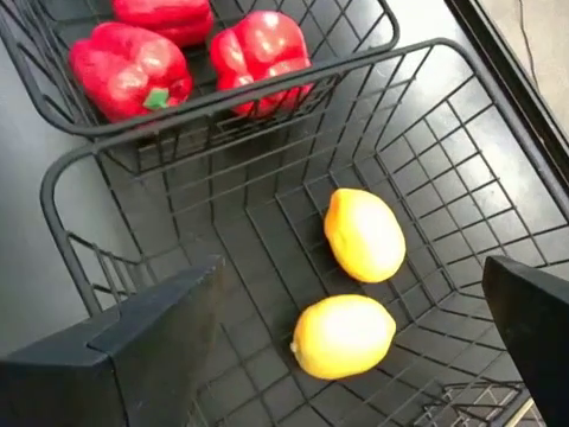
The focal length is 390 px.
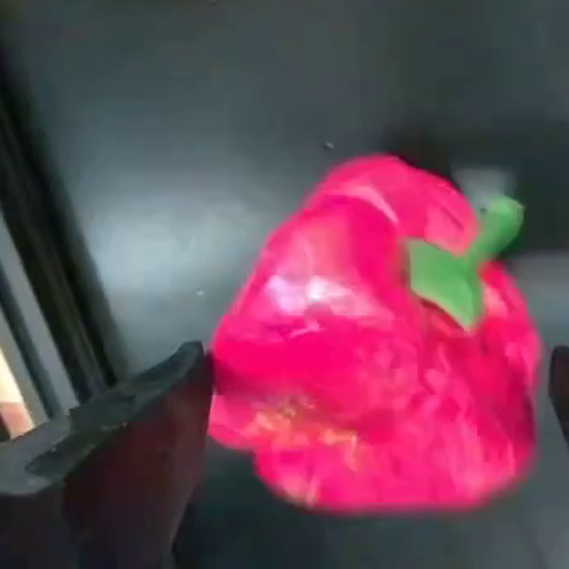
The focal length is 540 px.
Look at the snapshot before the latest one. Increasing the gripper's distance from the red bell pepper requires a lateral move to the right.
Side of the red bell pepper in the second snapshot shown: right.
